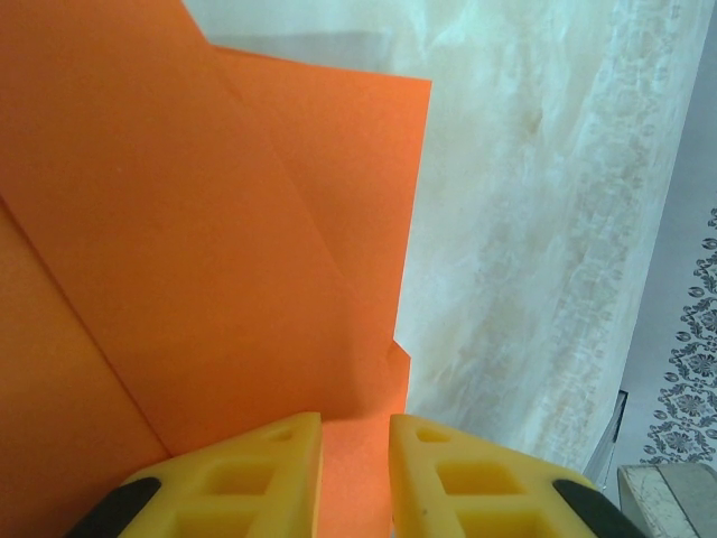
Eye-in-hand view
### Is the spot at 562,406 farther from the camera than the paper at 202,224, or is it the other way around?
spot at 562,406

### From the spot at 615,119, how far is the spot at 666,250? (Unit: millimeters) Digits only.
371

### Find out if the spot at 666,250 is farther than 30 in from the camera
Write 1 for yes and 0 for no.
0

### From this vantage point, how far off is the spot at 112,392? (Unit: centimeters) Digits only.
6.2

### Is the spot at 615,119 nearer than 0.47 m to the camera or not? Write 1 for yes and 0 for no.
1

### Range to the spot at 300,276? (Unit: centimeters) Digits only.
8.3

